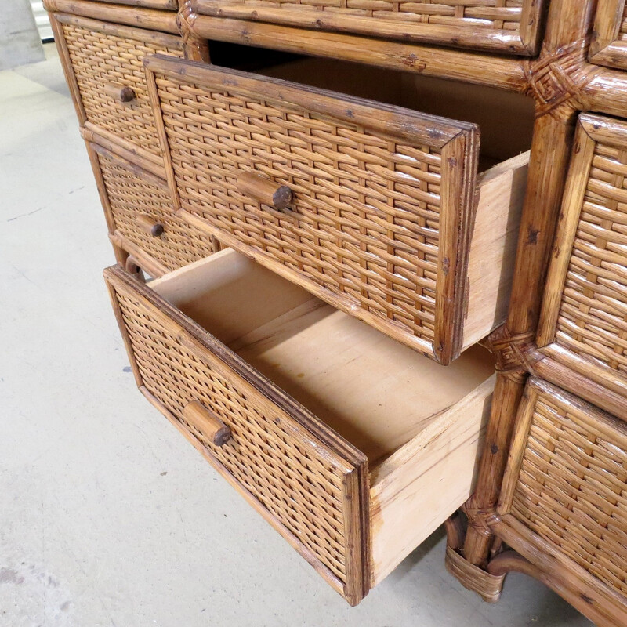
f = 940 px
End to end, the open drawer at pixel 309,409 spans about fifty-two centimetres.
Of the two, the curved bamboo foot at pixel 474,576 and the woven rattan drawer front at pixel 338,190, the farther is the curved bamboo foot.
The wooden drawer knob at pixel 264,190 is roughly three centimetres across.
